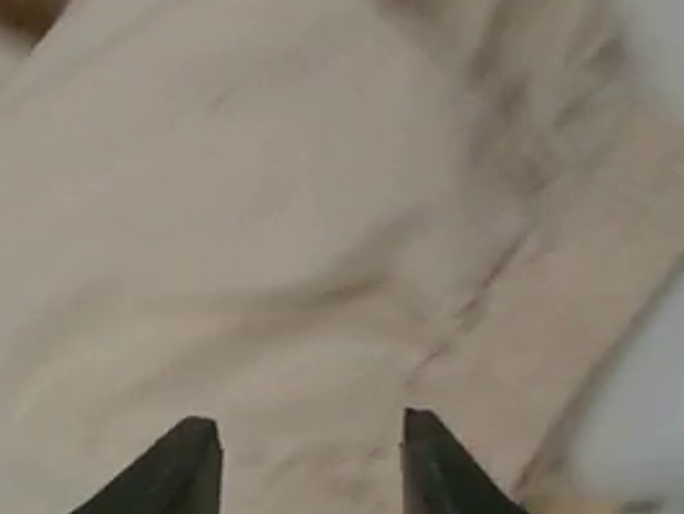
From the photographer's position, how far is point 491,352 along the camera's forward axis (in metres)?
0.325

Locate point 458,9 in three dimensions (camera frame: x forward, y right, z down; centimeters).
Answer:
(32.1, 3.6, -7.7)

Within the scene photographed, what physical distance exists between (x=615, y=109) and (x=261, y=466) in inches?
6.76

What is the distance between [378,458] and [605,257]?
10.3cm

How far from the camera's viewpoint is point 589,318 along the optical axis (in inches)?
12.08

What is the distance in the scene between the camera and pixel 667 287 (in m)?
0.293

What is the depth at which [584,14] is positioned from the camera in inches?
11.88

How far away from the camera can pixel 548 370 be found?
0.316 meters

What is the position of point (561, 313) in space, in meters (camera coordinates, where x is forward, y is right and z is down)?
(0.312, 0.067, 0.018)

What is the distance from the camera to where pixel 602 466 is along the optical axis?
0.308m

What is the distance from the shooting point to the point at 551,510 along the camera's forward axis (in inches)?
12.57

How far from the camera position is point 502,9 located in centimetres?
31.7

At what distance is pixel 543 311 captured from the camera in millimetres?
316

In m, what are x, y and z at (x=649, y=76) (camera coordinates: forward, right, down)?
(0.292, 0.087, -0.051)
